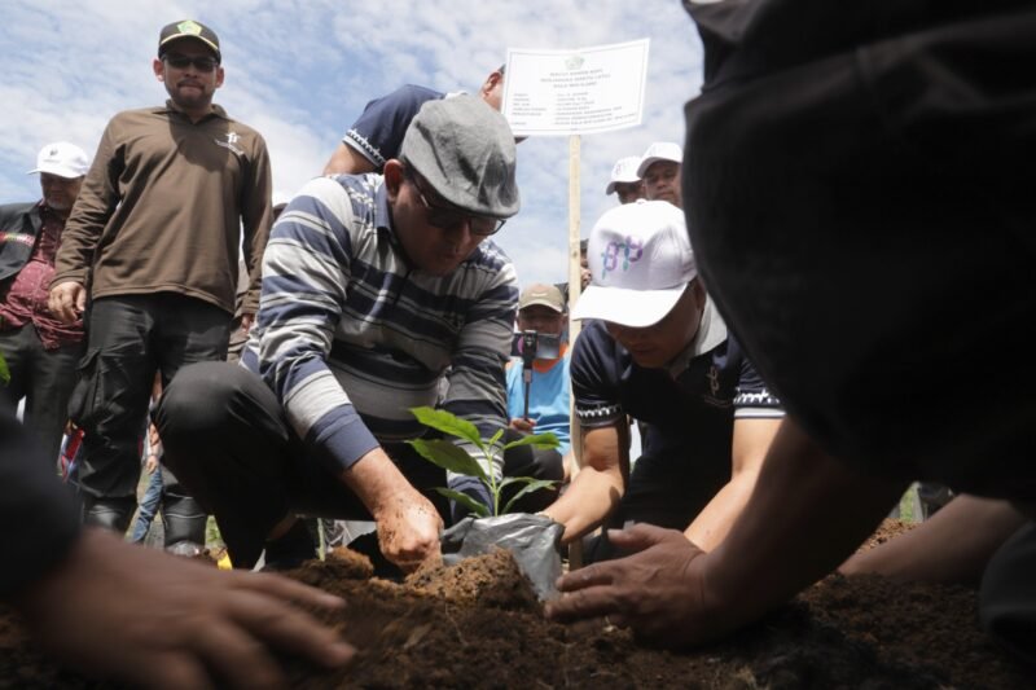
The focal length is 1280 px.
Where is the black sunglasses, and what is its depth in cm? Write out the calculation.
Location: (455, 214)
Opposite edges: (407, 176), (495, 233)
Span in the image = √((495 - 407)² + (233 - 176)²) = 105 px
Actual span ≈ 19.5 cm
Depth = focal length · actual span / span in the image = 1280 · 19.5 / 105 = 237.7 cm
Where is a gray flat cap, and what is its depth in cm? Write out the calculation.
Location: (465, 154)
Opposite edges: (422, 105), (513, 214)
Span in the image = √((513 - 422)² + (214 - 105)²) = 142 px
Actual span ≈ 26.2 cm
Depth = focal length · actual span / span in the image = 1280 · 26.2 / 142 = 236.2 cm
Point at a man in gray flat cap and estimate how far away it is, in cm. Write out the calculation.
Location: (361, 348)
Opposite edges: (237, 566), (494, 111)
Span in the image = √((494 - 237)² + (566 - 111)²) = 523 px
Actual span ≈ 100.4 cm
Depth = focal length · actual span / span in the image = 1280 · 100.4 / 523 = 245.7 cm
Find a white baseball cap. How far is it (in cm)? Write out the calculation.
Location: (637, 264)
Opposite edges: (609, 320), (668, 202)
Span in the image = √((668 - 609)² + (320 - 202)²) = 132 px
Actual span ≈ 25.5 cm
Depth = focal length · actual span / span in the image = 1280 · 25.5 / 132 = 247.3 cm
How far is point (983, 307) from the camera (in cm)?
123.2
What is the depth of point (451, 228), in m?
2.391
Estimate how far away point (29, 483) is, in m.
1.269
